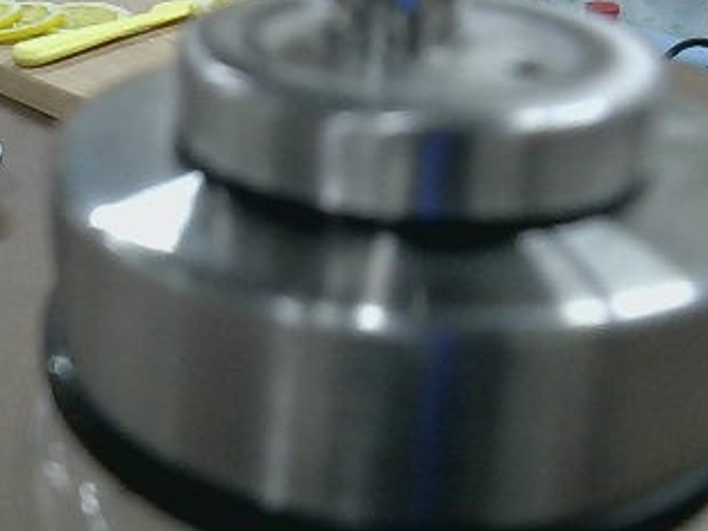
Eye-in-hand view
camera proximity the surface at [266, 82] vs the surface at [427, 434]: the surface at [427, 434]
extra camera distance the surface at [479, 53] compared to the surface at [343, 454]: 63 mm
